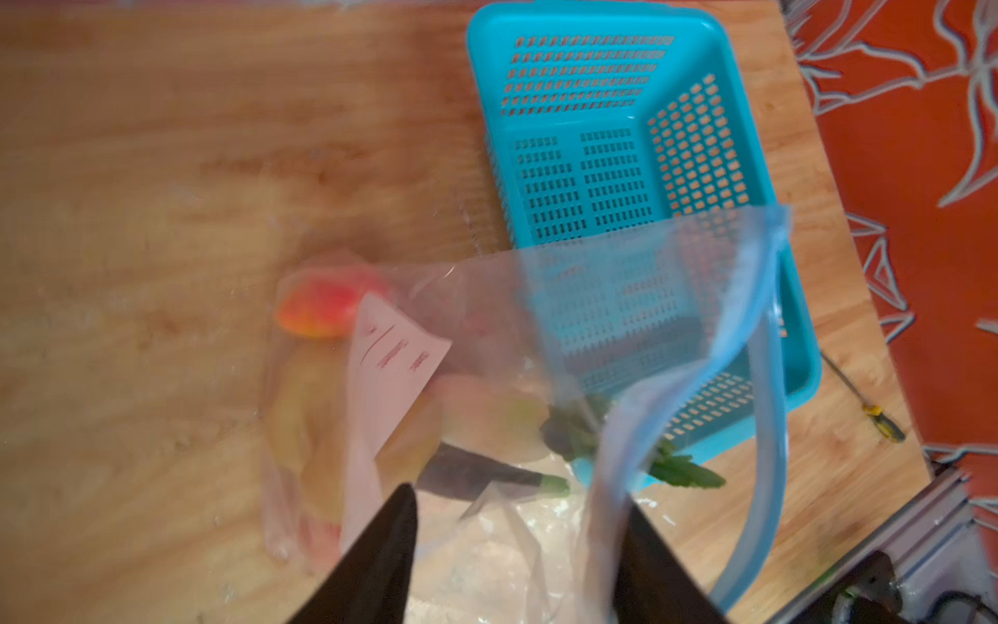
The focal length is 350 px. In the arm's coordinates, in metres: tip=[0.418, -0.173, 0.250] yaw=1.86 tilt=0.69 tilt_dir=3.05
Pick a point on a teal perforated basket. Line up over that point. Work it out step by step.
Teal perforated basket: pixel (621, 137)
Going straight down, the gripper lands at: (504, 502)
Error right in the picture ≈ 0.214 m
Error up in the picture ≈ 0.278 m
Picture right, in the arm's axes = (cos(yaw), sin(yaw)) = (cos(1.86), sin(1.86)) = (-0.285, 0.958)
Picture up, in the arm's axes = (-sin(yaw), cos(yaw)) = (-0.958, -0.285)
Move = error right · picture right + error up · picture up = 0.214 · (-0.285, 0.958) + 0.278 · (-0.958, -0.285) = (-0.327, 0.126) m
Goal = tip + move = (0.418, -0.173) + (-0.327, 0.126) = (0.091, -0.047) m
Distance to move = √((-0.327)² + 0.126²) = 0.350 m
Lined up before the move (within 0.02 m)? 0.350 ≥ 0.02, so no
